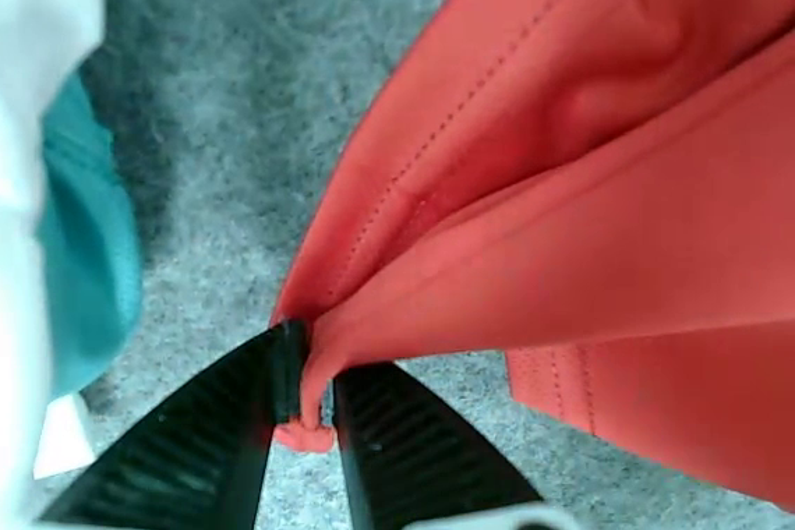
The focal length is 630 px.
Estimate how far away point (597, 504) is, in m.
0.177
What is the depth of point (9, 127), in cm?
6.4
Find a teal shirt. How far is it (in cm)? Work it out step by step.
Position in the image: (87, 230)
Opposite edges: (74, 77), (101, 373)
Size in pixels = sqrt((101 - 74)**2 + (373 - 77)**2) = 297 px
Actual size ~ 5.1 cm
Distance from the camera = focal length * actual size / size in pixels = 630 * 5.1 / 297 = 10.8 cm
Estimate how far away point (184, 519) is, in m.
0.081
